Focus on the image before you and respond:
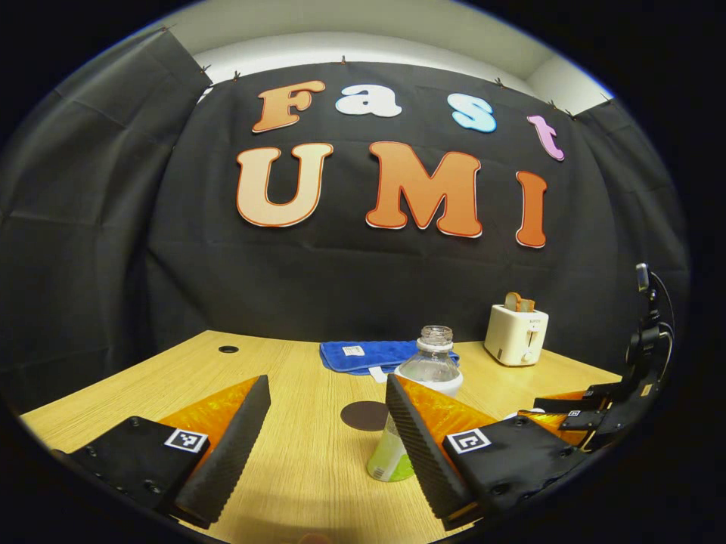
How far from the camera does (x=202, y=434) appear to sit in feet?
0.195

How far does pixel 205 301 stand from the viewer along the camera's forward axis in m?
0.647

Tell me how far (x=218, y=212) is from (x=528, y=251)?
1061mm

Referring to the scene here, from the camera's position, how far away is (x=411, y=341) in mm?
698

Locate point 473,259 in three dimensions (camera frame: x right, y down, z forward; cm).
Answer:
(35.8, -4.6, 72.6)

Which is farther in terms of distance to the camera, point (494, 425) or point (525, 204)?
point (525, 204)

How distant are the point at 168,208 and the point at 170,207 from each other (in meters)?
0.011

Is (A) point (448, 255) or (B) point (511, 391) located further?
(A) point (448, 255)

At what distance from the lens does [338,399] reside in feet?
1.259

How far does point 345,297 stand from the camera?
677 mm

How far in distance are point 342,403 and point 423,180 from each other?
70.0 cm

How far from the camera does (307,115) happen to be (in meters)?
0.676

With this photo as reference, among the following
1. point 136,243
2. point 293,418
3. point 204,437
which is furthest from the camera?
point 136,243

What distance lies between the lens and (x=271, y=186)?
0.673 metres

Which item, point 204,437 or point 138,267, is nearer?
point 204,437

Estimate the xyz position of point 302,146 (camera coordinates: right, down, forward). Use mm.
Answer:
(-181, -466, 668)

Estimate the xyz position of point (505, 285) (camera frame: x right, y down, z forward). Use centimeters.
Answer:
(49.2, 4.8, 72.7)

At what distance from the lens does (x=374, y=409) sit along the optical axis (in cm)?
35.7

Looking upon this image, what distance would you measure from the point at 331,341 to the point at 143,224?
802mm

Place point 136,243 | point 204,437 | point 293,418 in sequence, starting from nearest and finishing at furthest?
point 204,437 → point 293,418 → point 136,243

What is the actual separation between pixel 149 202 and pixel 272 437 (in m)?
0.908

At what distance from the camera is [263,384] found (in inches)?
4.83

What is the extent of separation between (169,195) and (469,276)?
1.074 meters
